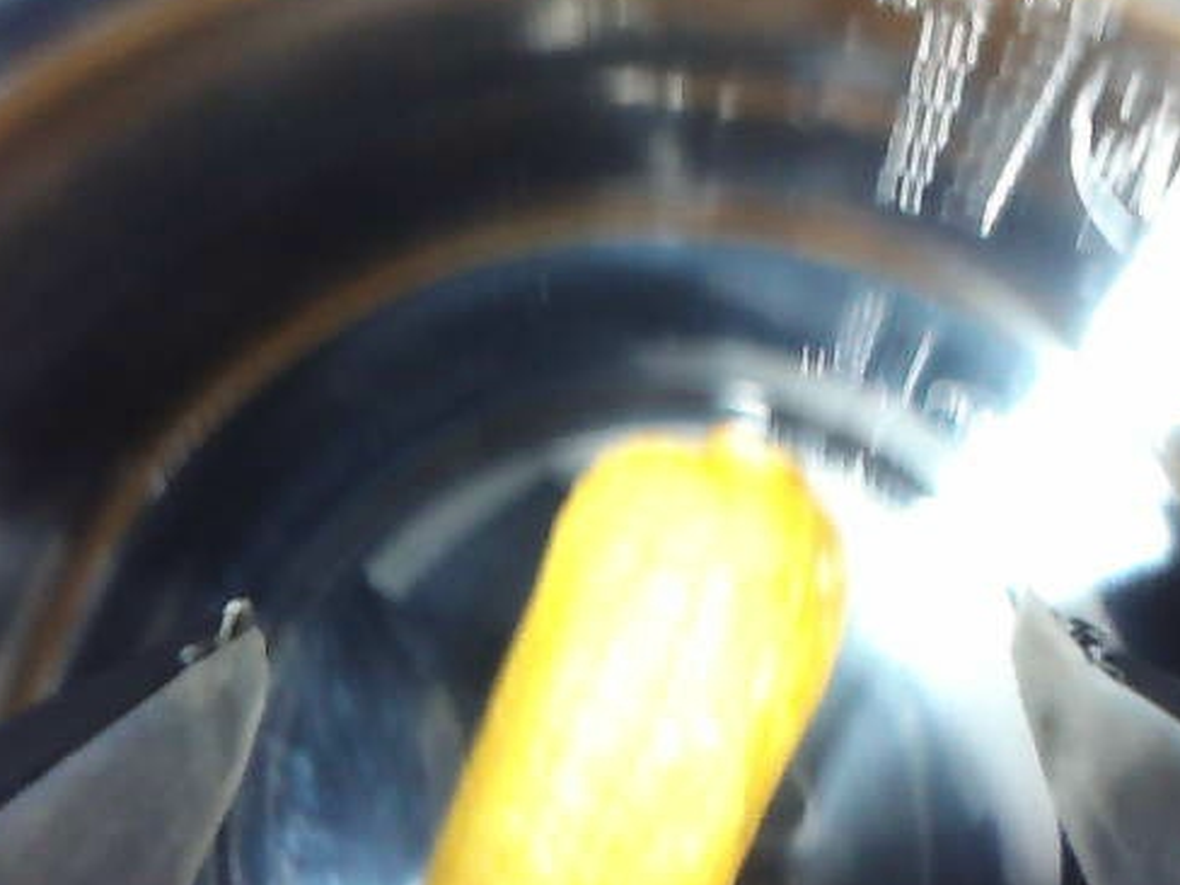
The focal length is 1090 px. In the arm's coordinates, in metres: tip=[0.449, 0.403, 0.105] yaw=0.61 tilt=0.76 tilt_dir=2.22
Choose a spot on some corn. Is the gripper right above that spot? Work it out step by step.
Corn: at (666, 695)
Where the gripper would land: (647, 634)
Offset right in the picture ~ 0.003 m
Offset up in the picture ~ -0.008 m
Picture right, in the arm's axes = (cos(yaw), sin(yaw)) = (cos(0.61), sin(0.61)) = (0.820, 0.573)
Picture up, in the arm's axes = (-sin(yaw), cos(yaw)) = (-0.573, 0.820)
Move = offset right * picture right + offset up * picture up = 0.003 * (0.820, 0.573) + (-0.008) * (-0.573, 0.820) = (0.007, -0.005) m
New position = tip + move = (0.449, 0.403) + (0.007, -0.005) = (0.456, 0.398) m
Length of the move = sqrt(0.007**2 + (-0.005)**2) = 0.009 m
Lined up (within 0.02 m)? 0.009 < 0.02, so yes
